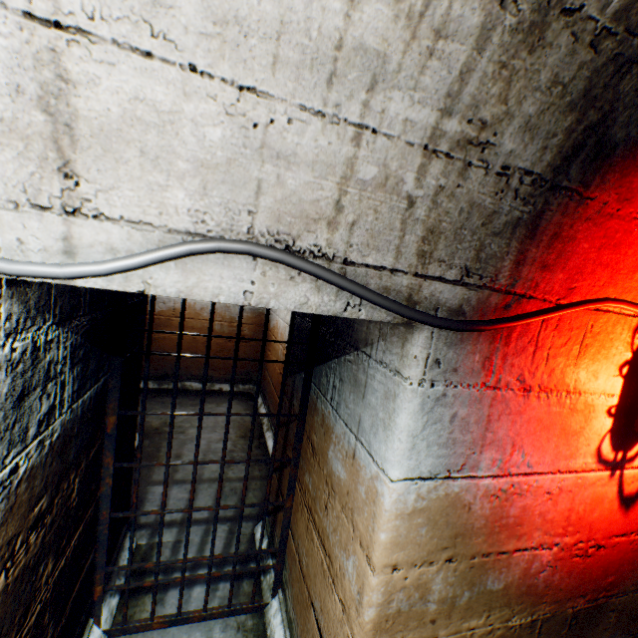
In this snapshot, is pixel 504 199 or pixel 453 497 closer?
pixel 504 199

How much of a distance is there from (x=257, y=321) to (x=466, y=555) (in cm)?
500

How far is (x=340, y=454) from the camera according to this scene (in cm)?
145

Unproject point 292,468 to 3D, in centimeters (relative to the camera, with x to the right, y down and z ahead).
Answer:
(-17, 94, 201)

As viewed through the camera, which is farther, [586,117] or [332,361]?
[332,361]

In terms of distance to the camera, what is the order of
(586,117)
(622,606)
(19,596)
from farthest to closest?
1. (622,606)
2. (19,596)
3. (586,117)

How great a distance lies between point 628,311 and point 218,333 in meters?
5.36

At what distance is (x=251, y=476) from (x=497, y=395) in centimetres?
312

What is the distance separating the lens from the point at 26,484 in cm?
96

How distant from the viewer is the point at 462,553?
47.1 inches

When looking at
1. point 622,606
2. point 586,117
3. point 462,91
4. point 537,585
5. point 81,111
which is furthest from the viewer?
point 622,606

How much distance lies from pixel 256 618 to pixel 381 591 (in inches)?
60.0

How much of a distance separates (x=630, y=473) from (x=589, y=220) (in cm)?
121

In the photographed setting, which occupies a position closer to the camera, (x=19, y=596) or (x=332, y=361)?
(x=19, y=596)

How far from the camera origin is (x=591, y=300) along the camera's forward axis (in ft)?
3.74

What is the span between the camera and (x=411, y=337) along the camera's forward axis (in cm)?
103

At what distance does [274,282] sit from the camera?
833mm

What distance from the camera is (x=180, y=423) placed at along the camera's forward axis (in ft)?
14.5

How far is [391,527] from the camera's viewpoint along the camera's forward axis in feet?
3.54

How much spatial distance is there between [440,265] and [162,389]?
5.60 m

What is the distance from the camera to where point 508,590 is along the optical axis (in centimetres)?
131

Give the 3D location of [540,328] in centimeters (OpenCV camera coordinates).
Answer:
(79, 3, 113)

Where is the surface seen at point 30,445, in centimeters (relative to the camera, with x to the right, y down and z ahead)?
(-87, 38, 96)
